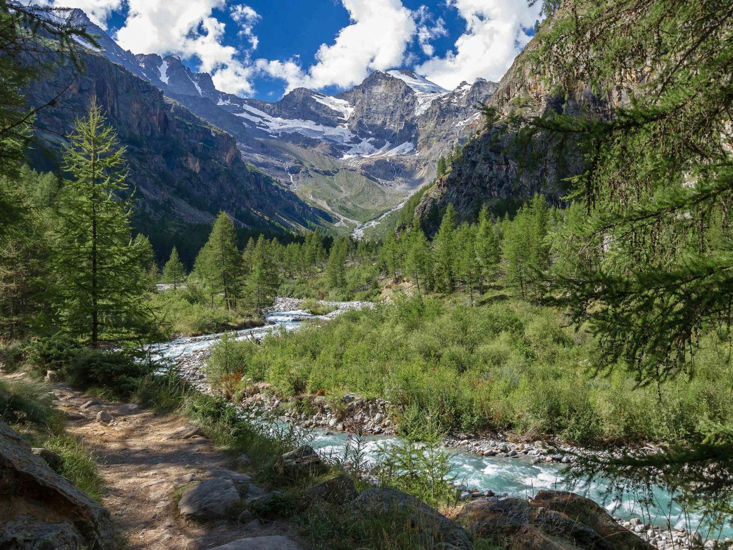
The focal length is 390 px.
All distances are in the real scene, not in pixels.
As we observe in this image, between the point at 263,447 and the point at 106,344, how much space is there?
33.3ft

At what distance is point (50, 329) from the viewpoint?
39.4ft

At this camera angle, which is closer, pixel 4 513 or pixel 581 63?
pixel 4 513

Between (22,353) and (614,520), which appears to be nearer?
(614,520)

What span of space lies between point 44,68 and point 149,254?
969 centimetres

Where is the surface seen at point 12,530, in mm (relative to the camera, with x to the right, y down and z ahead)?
(-2403, 1737, 2579)

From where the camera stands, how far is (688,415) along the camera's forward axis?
10.9 metres

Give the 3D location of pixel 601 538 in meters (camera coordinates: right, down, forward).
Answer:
(2.68, 3.01, 4.58)

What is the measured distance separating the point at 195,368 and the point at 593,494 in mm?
17356

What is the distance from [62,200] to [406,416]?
39.3ft

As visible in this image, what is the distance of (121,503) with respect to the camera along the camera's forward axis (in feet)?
15.4

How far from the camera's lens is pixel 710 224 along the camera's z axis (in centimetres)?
364

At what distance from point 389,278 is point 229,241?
112 feet

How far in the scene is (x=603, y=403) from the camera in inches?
467

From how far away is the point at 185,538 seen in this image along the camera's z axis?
3963 millimetres

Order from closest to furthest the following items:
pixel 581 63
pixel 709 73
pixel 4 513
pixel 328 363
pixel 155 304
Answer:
pixel 4 513 < pixel 709 73 < pixel 581 63 < pixel 328 363 < pixel 155 304

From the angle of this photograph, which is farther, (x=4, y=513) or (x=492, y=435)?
(x=492, y=435)

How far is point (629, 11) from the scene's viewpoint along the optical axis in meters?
3.70

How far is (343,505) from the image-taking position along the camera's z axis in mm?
4174

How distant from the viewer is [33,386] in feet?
23.3

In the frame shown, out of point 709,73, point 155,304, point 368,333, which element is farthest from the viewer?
point 155,304

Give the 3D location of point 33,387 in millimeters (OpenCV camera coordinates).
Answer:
(-6119, 2073, 7001)

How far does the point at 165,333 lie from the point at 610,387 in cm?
1567
